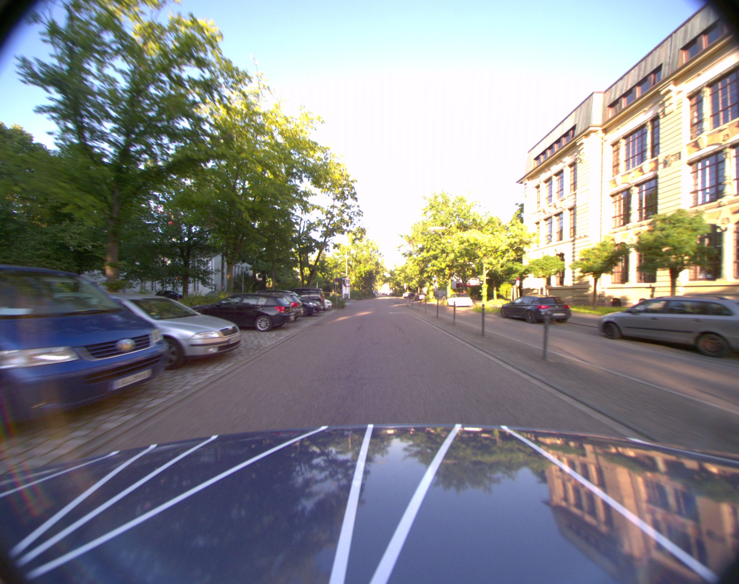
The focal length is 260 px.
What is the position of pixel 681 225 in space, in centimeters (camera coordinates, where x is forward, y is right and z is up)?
(1280, 1533, 344)

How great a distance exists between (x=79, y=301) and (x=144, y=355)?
4.77 ft

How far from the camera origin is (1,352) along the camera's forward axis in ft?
8.44

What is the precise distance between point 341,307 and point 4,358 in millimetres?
21492

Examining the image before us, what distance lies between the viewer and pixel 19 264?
21.2 metres

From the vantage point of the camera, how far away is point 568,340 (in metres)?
9.01

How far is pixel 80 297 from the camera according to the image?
13.2 feet

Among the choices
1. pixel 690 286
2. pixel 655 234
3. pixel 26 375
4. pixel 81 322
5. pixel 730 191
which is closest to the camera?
pixel 26 375

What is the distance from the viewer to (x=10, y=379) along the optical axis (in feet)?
8.49

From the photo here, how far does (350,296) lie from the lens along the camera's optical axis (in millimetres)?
46877

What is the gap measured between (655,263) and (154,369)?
20532 mm

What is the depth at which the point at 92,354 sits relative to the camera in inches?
121

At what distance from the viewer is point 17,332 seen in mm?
2877

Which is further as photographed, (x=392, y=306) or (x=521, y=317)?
(x=392, y=306)

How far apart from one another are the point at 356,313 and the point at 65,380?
16852mm

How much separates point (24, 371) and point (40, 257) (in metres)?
31.2

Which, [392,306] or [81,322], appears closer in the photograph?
[81,322]

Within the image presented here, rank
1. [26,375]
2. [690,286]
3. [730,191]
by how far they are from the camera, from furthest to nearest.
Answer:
[690,286] > [730,191] > [26,375]

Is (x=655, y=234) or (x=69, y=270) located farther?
(x=69, y=270)

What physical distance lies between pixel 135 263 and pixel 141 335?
19.8 m

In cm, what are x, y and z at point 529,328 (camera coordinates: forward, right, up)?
(1192, 729, -153)

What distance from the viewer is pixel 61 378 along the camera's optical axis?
2783 mm

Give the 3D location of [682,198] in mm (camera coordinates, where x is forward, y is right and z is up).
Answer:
(17733, 21279, 6544)
